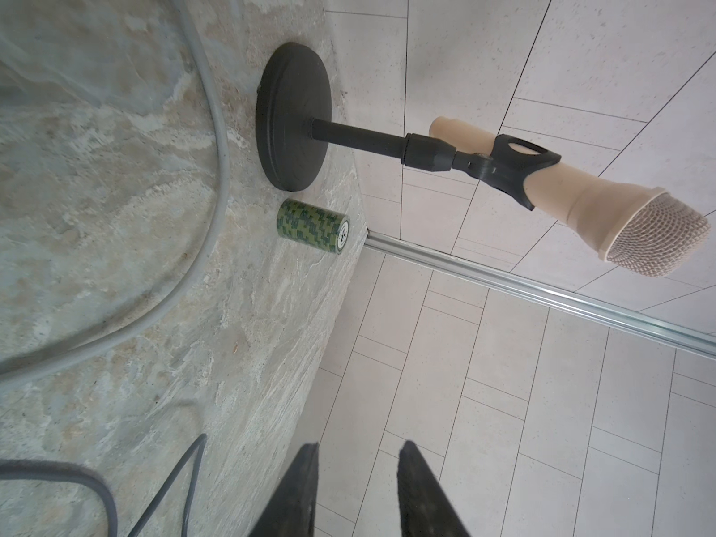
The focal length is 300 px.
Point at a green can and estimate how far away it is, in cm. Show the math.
Position in the image: (315, 226)
Opposite edges: (307, 244), (318, 207)
Apparent size = sqrt((318 - 307)^2 + (244 - 207)^2) = 39 px
Real size: about 3.5 cm
Depth = focal length * real size / apparent size = 300 * 3.5 / 39 = 26.9 cm
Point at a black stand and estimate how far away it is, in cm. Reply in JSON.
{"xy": [297, 131], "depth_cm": 25.8}
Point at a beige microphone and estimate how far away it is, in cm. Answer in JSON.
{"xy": [644, 232], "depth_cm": 17.8}
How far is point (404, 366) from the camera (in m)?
0.654
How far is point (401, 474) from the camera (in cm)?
8.4
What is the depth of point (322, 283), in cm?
47.3
